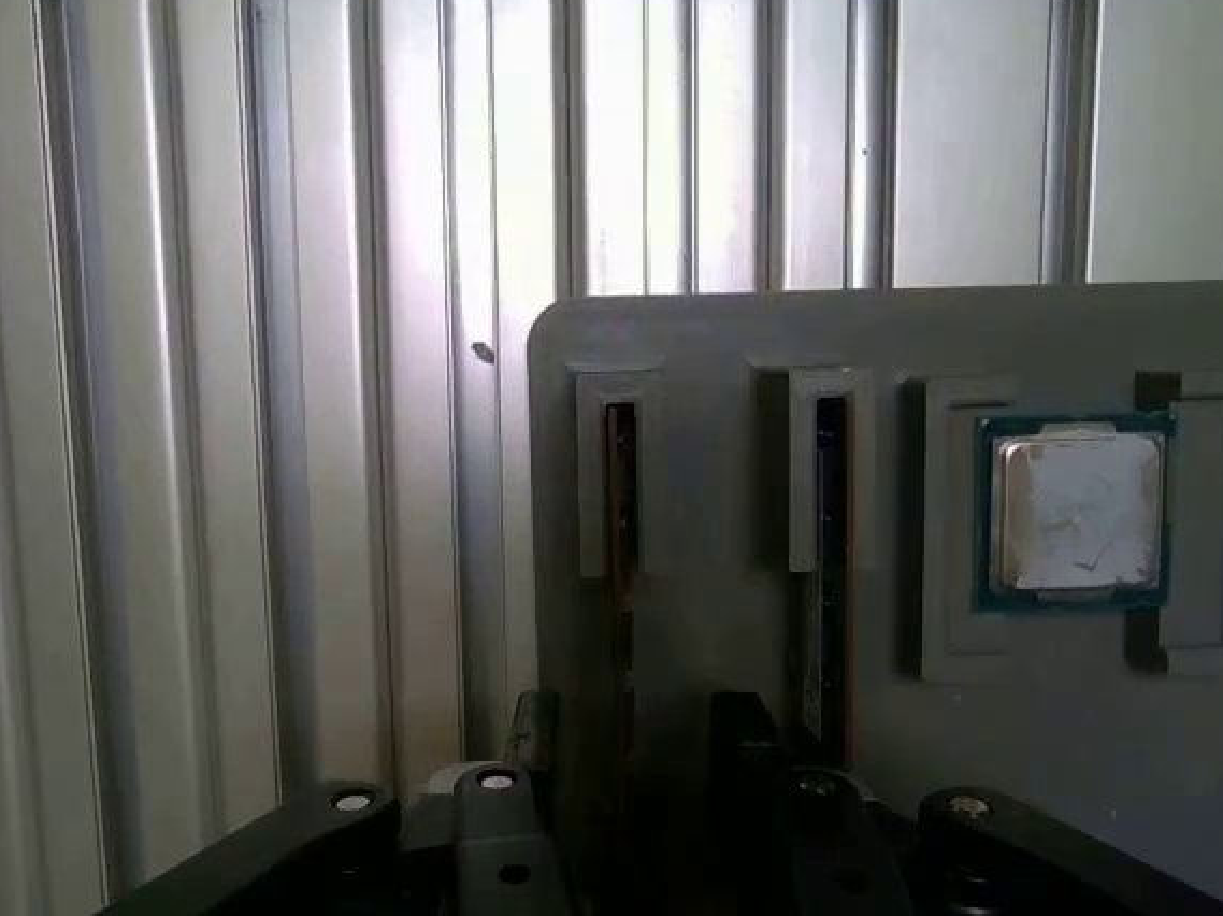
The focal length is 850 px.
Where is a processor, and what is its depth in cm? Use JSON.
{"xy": [1075, 504], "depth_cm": 15.6}
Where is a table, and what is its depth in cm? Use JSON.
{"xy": [138, 366], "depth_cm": 17.3}
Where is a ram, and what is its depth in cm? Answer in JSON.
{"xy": [620, 484], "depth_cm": 15.7}
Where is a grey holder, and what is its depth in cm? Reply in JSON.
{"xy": [738, 355], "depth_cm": 16.4}
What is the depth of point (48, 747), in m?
0.181
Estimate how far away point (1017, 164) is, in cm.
16.7
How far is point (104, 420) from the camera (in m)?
0.175
